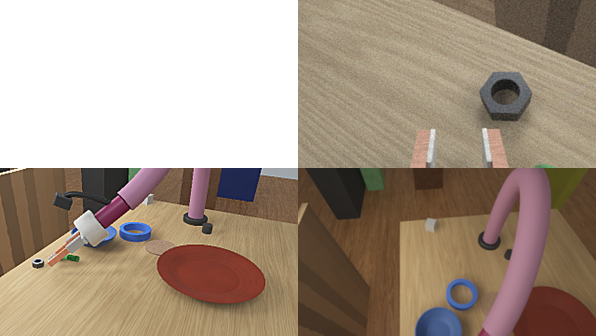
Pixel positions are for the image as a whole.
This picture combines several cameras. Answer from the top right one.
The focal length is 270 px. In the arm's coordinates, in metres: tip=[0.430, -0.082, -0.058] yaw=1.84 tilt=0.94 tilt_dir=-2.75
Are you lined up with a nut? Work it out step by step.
Nut: at (506, 83)
Spot straight below the gripper: (465, 149)
Offset right in the picture ≈ 0.027 m
Offset up in the picture ≈ 0.037 m
Picture right, in the arm's axes = (cos(yaw), sin(yaw)) = (cos(1.84), sin(1.84)) = (-0.266, 0.964)
Picture up, in the arm's axes = (-sin(yaw), cos(yaw)) = (-0.964, -0.266)
Move = offset right · picture right + offset up · picture up = 0.027 · (-0.266, 0.964) + 0.037 · (-0.964, -0.266) = (-0.043, 0.016) m
New position = tip + move = (0.430, -0.082) + (-0.043, 0.016) = (0.387, -0.066) m
Length of the move = √((-0.043)² + 0.016²) = 0.046 m
Lined up (within 0.02 m)? 0.046 ≥ 0.02, so no
